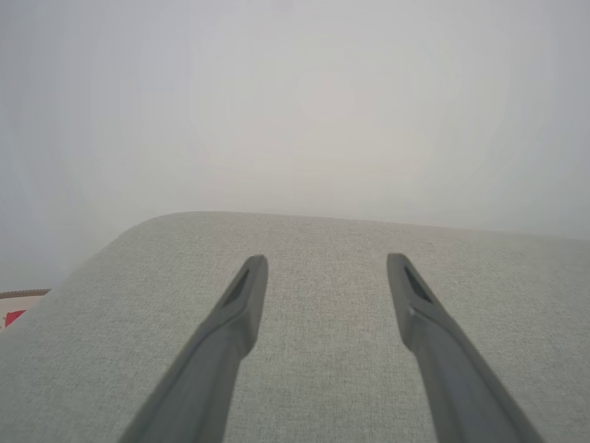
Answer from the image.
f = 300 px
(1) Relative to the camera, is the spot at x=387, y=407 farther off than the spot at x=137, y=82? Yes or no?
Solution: No
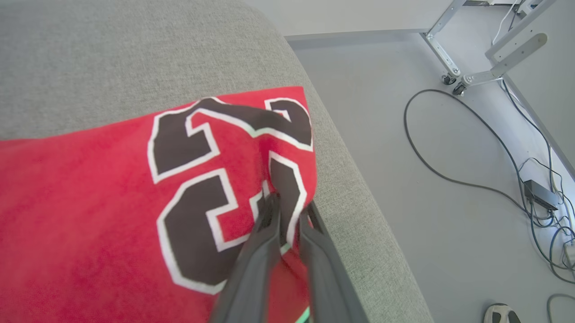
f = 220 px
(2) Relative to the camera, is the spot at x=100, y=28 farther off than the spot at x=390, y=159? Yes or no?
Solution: No
